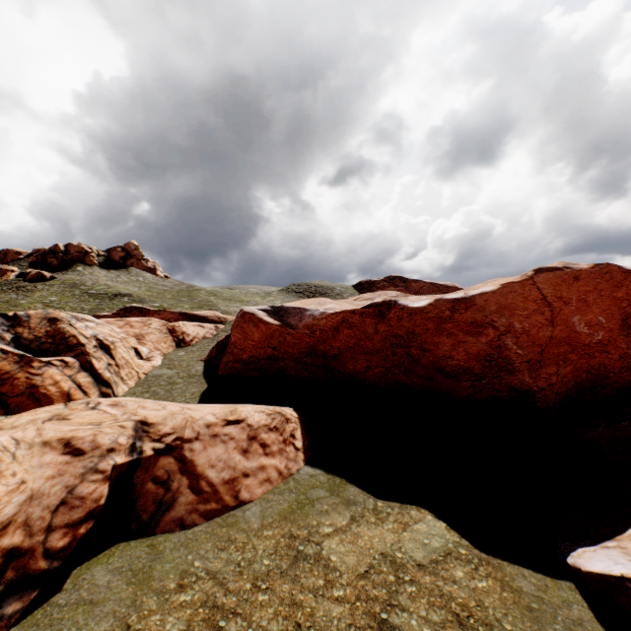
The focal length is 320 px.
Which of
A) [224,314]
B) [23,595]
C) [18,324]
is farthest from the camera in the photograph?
[224,314]

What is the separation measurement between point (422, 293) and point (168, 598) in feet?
205

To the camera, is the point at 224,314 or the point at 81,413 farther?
the point at 224,314

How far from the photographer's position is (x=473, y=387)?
1989cm

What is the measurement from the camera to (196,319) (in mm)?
39688

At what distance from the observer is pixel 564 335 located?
18.0 metres

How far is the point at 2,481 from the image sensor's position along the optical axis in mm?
9086

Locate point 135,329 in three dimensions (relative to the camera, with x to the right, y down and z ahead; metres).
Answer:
(-17.76, 1.41, 31.14)

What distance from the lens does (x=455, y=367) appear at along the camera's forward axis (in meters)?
19.4

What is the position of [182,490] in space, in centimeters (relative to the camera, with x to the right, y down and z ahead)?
(-496, 654, 1179)

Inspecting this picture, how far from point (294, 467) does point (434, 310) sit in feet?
37.8

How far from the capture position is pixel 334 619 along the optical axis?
8406 millimetres

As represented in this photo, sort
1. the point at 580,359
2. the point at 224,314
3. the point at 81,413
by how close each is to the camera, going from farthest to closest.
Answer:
1. the point at 224,314
2. the point at 580,359
3. the point at 81,413

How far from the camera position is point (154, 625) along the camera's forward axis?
807cm

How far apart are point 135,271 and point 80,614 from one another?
236 ft

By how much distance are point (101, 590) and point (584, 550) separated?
14.3 metres

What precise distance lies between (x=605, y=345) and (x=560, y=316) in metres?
3.34

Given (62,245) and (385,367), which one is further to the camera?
(62,245)

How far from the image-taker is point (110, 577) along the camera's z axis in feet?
30.0

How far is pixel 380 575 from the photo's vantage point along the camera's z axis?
378 inches

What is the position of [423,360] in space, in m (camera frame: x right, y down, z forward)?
(7.00, 2.91, 20.45)

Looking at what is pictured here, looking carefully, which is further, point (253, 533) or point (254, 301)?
point (254, 301)

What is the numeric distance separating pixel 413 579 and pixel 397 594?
725 mm
